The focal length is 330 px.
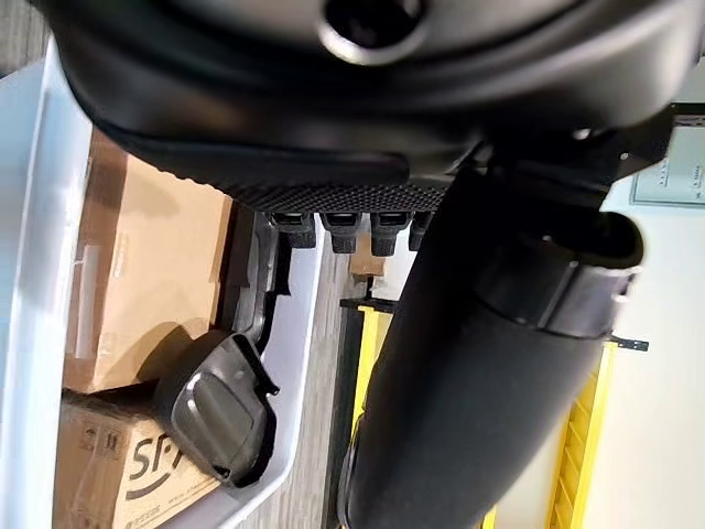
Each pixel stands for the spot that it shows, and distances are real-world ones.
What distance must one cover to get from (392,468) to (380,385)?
0.02 m

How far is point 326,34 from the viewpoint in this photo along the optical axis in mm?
41

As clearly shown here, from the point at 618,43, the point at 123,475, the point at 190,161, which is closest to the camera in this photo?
the point at 618,43

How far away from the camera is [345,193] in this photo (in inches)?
3.22

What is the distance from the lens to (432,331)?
0.06m

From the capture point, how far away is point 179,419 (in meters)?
0.36

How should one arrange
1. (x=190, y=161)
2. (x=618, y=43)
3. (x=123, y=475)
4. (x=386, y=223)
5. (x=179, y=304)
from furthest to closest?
(x=179, y=304) > (x=123, y=475) > (x=386, y=223) > (x=190, y=161) > (x=618, y=43)

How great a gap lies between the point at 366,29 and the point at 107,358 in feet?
1.37

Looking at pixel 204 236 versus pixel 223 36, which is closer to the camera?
pixel 223 36

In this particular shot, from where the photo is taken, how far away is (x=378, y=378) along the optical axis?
0.224ft

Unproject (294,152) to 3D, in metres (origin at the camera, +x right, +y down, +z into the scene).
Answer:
(-0.012, -0.021, 0.055)

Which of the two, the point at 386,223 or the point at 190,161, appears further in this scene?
the point at 386,223

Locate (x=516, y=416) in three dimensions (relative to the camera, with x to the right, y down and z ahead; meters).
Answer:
(0.025, 0.024, 0.058)

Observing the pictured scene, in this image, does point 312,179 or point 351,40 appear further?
point 312,179

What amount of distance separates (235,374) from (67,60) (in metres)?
0.44

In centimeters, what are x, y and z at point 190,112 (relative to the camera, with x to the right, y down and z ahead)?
(-2.7, -2.5, 5.1)

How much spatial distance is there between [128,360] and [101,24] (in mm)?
408

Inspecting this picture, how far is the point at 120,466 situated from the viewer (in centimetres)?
32.7

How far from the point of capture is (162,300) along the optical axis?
15.45 inches

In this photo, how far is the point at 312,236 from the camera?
0.16 metres

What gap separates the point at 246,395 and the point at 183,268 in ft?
0.61

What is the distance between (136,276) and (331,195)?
374 millimetres

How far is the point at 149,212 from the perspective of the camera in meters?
0.37
